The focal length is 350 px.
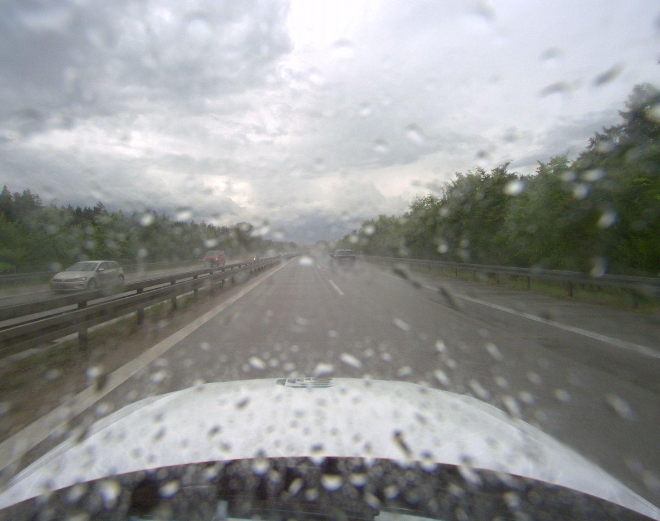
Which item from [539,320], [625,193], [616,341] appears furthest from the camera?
[625,193]

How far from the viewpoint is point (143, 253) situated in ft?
132

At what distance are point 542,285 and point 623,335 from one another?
934 centimetres

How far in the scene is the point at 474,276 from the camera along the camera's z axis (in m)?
19.7

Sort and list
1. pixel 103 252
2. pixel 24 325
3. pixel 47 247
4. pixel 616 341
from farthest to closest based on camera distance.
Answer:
pixel 103 252
pixel 47 247
pixel 616 341
pixel 24 325

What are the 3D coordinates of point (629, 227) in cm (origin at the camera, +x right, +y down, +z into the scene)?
(985, -112, 1241)

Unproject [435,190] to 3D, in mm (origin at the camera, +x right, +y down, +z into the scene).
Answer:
(9237, -6186, 31565)

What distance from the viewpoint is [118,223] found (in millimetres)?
32971

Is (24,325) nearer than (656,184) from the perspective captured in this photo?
Yes

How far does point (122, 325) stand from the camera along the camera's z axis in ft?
24.2

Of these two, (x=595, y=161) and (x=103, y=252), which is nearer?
(x=595, y=161)

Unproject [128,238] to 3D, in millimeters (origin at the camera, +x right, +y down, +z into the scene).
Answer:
(-21741, -2298, 35187)

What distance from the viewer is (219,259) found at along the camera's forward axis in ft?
139

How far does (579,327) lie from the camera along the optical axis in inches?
268

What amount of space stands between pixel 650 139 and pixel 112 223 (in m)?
37.6

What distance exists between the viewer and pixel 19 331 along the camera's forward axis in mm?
3746

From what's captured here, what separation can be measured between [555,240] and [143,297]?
1717 centimetres

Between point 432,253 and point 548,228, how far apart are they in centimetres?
1439

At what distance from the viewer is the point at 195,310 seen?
8738 mm

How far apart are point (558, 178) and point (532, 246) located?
3.54 meters

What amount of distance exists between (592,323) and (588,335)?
37.7 inches

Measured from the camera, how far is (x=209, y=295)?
11.9 m

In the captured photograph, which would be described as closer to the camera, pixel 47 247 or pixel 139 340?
pixel 139 340
